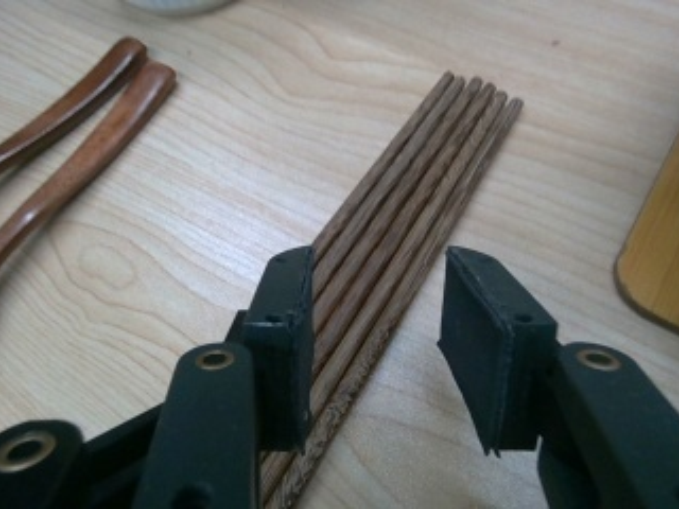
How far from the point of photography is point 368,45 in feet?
0.629

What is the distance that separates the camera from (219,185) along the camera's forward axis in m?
0.167

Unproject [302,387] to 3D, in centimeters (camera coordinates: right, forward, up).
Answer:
(-0.6, 7.7, -2.2)

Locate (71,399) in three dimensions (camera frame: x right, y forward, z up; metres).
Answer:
(-0.081, 0.138, -0.044)

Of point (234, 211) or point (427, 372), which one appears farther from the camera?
point (234, 211)

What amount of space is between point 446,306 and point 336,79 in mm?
118

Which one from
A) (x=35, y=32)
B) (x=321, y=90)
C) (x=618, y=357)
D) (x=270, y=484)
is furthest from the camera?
(x=35, y=32)

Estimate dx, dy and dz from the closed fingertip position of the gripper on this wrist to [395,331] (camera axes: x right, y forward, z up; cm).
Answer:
(0.8, 2.4, -1.6)

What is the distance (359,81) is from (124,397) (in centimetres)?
14.1

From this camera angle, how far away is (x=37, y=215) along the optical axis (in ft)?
0.523

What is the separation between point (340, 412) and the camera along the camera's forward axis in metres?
0.126

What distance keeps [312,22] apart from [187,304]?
0.446ft

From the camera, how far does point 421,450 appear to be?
120 mm

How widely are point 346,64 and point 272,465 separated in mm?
151

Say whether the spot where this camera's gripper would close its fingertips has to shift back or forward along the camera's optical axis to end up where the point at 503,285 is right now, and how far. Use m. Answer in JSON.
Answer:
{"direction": "back", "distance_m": 0.028}

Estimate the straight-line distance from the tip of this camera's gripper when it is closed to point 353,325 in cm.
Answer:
2.8

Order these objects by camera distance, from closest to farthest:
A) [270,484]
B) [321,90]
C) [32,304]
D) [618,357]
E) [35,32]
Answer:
[618,357], [270,484], [32,304], [321,90], [35,32]

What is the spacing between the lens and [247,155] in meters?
0.172

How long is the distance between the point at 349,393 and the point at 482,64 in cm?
13.5

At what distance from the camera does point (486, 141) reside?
0.527 feet

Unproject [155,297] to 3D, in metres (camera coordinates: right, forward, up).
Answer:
(-0.060, 0.150, -0.014)

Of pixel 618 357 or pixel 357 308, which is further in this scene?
pixel 357 308

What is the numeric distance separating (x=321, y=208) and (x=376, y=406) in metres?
0.067

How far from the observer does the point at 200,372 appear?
0.065 m

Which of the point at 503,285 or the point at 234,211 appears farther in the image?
the point at 234,211

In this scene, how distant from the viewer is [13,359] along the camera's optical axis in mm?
146

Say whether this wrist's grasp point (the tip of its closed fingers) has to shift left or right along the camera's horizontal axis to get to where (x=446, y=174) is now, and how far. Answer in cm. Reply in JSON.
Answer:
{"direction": "right", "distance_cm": 2.7}
